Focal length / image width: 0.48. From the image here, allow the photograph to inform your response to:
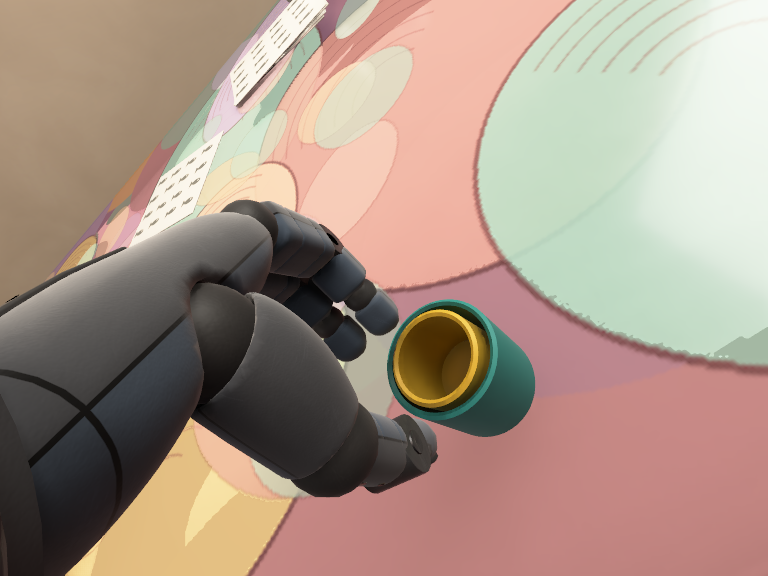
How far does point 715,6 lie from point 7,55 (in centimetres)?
156.5

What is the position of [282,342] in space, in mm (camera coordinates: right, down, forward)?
(-19, 10, 73)

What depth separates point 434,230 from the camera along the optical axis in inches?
10.67

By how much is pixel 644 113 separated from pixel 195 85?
1.410 meters

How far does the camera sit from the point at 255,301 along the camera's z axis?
0.076 metres

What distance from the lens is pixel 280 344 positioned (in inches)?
2.85

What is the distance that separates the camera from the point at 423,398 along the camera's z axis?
164 millimetres

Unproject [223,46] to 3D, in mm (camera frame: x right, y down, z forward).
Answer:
(-508, -764, 1215)

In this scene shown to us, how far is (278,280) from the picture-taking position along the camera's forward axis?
138 mm

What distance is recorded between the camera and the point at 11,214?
1.319 meters

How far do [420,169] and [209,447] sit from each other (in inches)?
11.28

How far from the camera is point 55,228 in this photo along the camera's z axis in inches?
55.01

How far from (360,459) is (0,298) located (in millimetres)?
2051

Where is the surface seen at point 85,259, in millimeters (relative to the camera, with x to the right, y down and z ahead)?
(-683, -65, 878)

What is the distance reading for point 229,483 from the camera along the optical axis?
286mm

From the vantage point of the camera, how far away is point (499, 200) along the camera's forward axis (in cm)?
24.8

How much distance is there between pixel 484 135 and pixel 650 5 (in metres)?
0.122

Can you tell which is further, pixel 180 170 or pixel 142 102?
pixel 142 102

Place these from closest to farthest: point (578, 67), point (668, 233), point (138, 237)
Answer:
point (668, 233)
point (578, 67)
point (138, 237)

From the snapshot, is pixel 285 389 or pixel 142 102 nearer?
pixel 285 389

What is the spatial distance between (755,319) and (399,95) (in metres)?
0.327

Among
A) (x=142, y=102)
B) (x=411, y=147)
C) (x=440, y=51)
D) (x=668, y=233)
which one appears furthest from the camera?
(x=142, y=102)

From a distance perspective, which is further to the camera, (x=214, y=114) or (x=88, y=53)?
(x=88, y=53)
